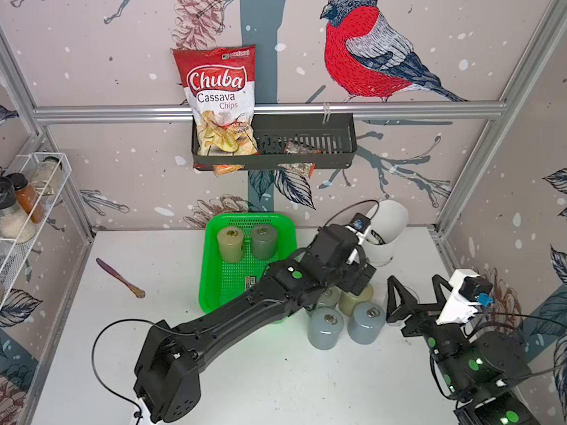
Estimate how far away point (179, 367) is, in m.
0.48
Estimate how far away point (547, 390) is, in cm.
84.9
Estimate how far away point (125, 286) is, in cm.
108.7
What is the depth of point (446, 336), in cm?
57.7
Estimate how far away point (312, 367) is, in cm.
93.2
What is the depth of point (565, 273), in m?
0.79
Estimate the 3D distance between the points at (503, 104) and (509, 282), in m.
0.45
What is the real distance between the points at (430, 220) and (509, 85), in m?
0.45
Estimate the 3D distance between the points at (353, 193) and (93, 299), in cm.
86.2
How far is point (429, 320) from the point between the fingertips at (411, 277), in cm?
10.9
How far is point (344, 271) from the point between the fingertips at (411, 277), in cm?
11.9
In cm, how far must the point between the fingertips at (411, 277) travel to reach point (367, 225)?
12.3
